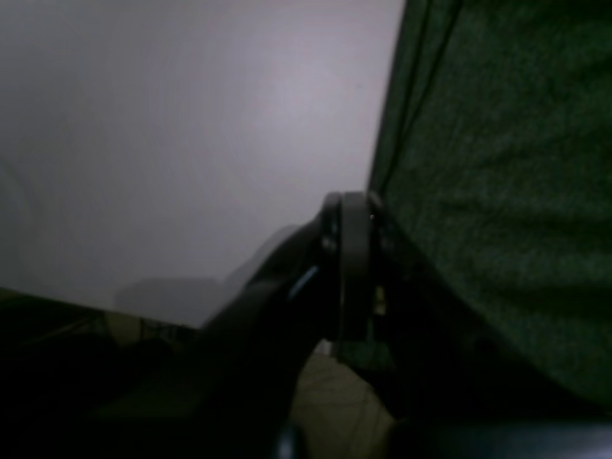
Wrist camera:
Is the spot at (269, 80) less than 100 mm away from where the picture was taken? Format: JSON -> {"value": false}
Give me the depth of the spot at (387, 54). Use mm. Format: JSON -> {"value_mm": 146}
Depth-wise, the spot at (404, 20) or the spot at (111, 40): which comes first? Format: JSON -> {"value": "spot at (404, 20)"}
Work out how far the spot at (558, 109) is from the camera's viewpoint. Use mm. Format: JSON -> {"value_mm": 134}
Estimate depth: the spot at (453, 97). Use mm. Format: JSON -> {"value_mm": 141}
Please tell me the depth of the spot at (586, 322) as seen from the camera. Use mm. Format: JSON -> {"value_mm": 134}
how far is it the spot at (558, 109) to the spot at (269, 80)
Use mm. Format: JSON -> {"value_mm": 125}
